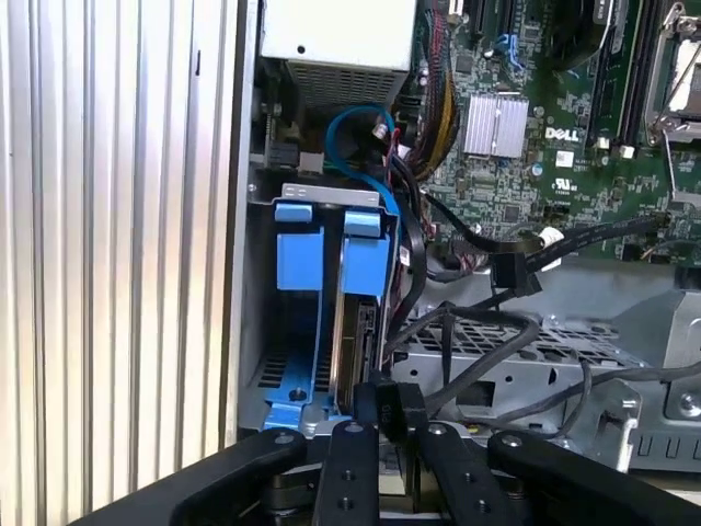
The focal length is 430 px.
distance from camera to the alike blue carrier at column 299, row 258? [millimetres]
Roughly 199 millimetres

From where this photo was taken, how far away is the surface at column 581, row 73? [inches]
Roughly 12.6 inches

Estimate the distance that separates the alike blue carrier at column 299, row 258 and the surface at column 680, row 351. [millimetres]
Roughly 251 millimetres

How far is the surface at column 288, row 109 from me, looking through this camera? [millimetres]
Roughly 216 millimetres

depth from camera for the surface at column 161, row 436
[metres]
Roughly 0.373 metres

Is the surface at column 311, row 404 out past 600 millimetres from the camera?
No

